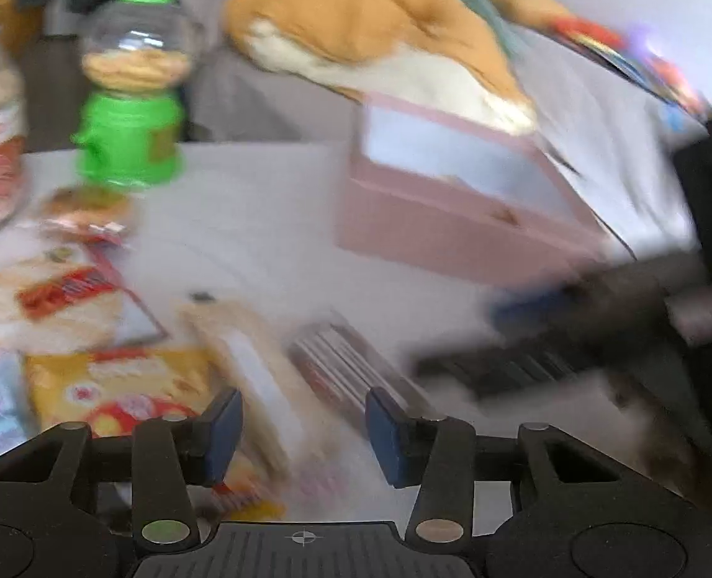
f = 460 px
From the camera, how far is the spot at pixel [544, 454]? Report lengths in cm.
8.3 centimetres.

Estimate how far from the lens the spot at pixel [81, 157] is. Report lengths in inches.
11.7 inches.

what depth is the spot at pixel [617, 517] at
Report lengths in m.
0.060 metres.

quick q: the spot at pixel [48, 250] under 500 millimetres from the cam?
Yes.

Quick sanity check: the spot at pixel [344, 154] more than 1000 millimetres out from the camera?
No.

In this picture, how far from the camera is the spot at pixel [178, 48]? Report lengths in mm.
286 millimetres.

